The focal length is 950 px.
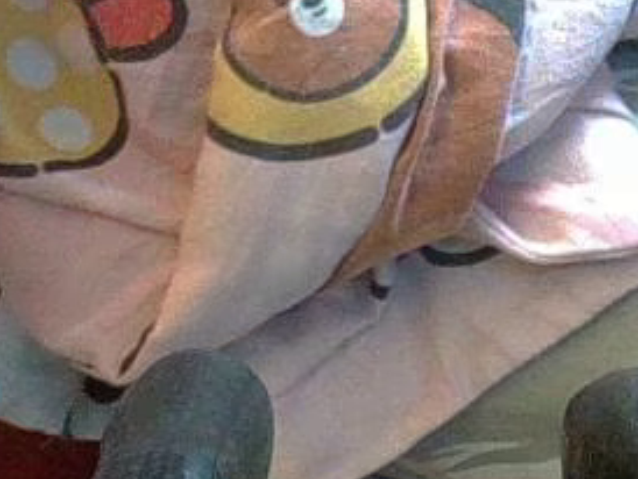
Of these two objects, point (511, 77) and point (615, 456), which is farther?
point (511, 77)

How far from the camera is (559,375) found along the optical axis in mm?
289

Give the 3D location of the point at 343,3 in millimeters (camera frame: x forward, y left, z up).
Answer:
(220, -5, 53)

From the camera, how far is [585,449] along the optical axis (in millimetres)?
96

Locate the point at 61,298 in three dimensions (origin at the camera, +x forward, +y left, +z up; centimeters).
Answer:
(26.0, 7.2, -1.7)

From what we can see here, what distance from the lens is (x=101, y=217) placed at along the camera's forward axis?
251 mm

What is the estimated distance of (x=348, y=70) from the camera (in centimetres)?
22.0

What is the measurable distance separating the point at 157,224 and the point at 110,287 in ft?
0.077

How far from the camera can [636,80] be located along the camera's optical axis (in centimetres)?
29.2

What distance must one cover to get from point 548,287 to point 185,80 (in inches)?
4.63

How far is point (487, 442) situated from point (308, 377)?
0.254ft

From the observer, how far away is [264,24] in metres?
0.218

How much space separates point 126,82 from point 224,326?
6.7 centimetres

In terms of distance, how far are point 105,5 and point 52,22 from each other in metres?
0.018

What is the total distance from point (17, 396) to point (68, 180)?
0.273 feet

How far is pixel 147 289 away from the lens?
244 mm

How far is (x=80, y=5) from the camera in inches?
9.80

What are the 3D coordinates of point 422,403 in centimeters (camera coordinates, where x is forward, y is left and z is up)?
(28.4, -3.1, -5.1)

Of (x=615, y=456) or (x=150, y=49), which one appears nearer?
(x=615, y=456)

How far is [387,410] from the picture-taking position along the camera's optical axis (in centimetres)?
28.2
